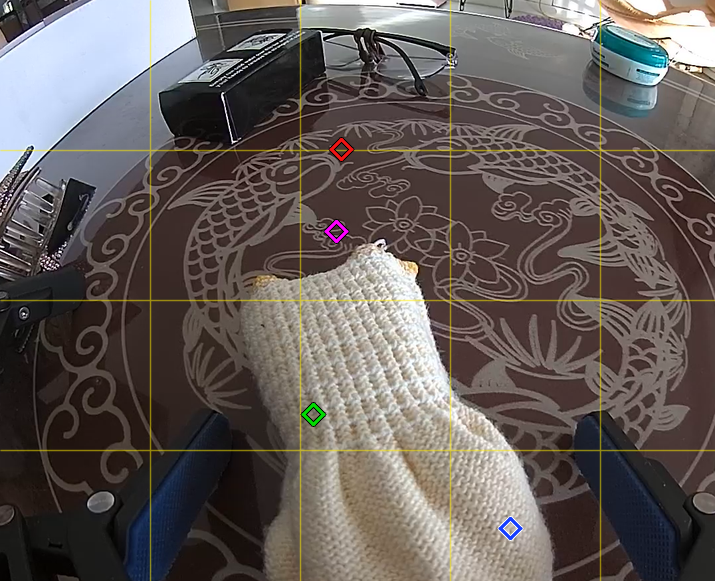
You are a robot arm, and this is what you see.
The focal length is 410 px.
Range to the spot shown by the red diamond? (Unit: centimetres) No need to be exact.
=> 21 cm
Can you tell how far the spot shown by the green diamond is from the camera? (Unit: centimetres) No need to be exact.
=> 9 cm
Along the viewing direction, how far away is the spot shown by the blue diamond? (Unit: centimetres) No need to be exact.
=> 6 cm
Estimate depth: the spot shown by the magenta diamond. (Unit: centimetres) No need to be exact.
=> 17 cm
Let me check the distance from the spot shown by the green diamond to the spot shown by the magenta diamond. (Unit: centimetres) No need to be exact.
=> 10 cm
